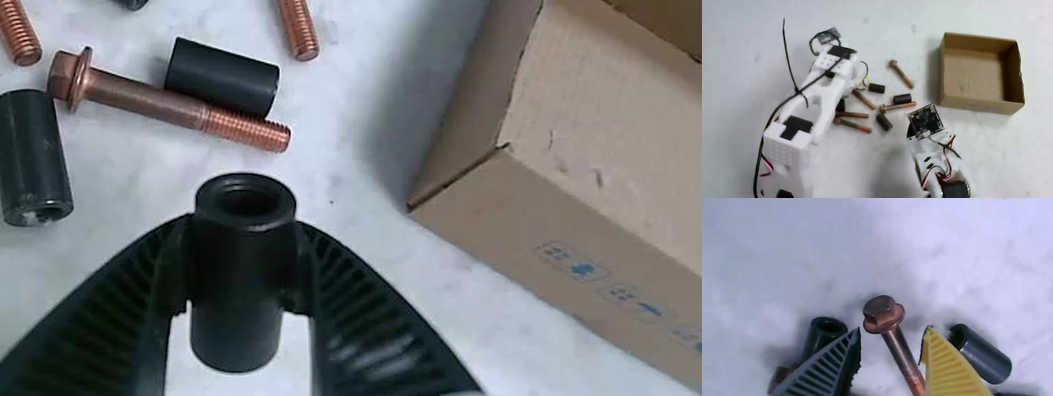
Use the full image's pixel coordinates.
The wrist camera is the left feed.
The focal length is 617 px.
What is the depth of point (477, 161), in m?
0.161
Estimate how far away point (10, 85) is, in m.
0.181
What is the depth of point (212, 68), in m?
0.183
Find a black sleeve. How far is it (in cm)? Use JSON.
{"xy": [237, 296], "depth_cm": 11.9}
